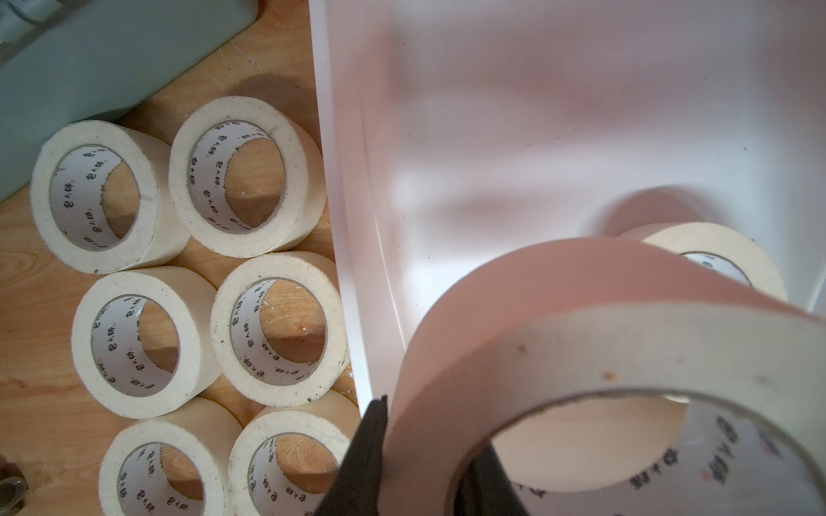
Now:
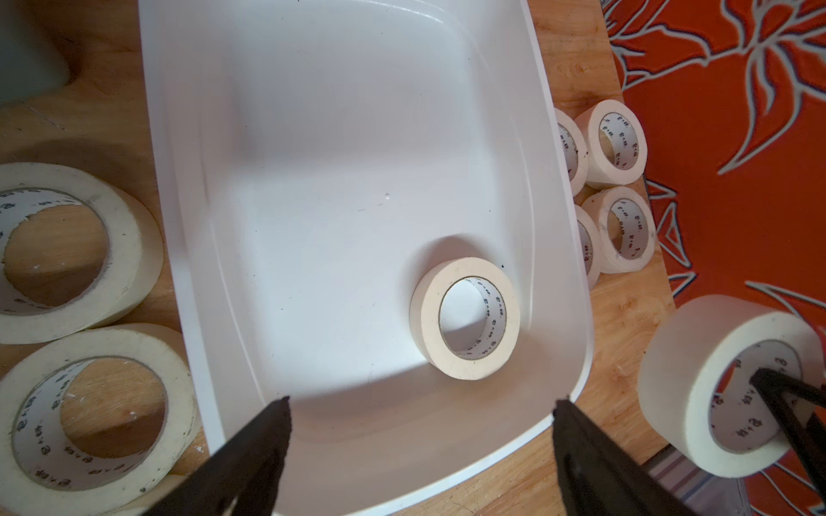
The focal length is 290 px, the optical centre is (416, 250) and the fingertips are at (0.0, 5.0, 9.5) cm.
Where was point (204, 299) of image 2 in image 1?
[356, 239]
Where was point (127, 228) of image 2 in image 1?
[298, 160]
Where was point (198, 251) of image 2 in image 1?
[353, 188]
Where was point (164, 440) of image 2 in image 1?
[324, 363]
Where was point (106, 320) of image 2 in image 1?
[284, 246]
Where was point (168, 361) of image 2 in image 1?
[328, 293]
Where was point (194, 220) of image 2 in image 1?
[351, 156]
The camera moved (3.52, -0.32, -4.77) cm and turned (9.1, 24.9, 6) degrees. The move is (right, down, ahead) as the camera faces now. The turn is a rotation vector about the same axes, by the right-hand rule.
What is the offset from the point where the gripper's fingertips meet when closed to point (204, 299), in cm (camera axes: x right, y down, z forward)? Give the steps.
In image 1: (356, 239)
Lens distortion: small
Corrected for the turn = (356, 239) rotated by (-9.1, -24.9, -6) degrees = (201, 304)
Disparity in y = 304 − 299 = 5 px, too small to triangulate
Estimated depth ≈ 18.7 cm
Right of the camera ≈ -13.8 cm
Down from the camera ≈ 3.0 cm
Offset = (right, down, depth) − fingertips = (-13.8, 3.0, 18.7) − (0.0, 5.0, 9.5) = (-13.8, -2.0, 9.2) cm
Would closing now pinch that exact spot? no
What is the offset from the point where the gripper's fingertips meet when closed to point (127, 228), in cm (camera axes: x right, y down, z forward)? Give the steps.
In image 1: (298, 160)
Lens distortion: small
Corrected for the turn = (298, 160) rotated by (-9.1, -24.9, -6) degrees = (104, 211)
Disparity in x = 104 − 127 = -23 px
Pixels from centre = 104 − 416 = -312 px
Depth = (focal length × move right − pixels from centre × move ahead) / disparity = (290 × 3.52 − (-312) × (-4.77)) / (-23) = (1020.8 − 1488.24) / (-23) = -467.44 / (-23) = 20.3 cm
Right of the camera ≈ -20.4 cm
Down from the camera ≈ -1.4 cm
Offset = (right, down, depth) − fingertips = (-20.4, -1.4, 20.3) − (0.0, 5.0, 9.5) = (-20.4, -6.4, 10.8) cm
Would closing now pinch that exact spot? no
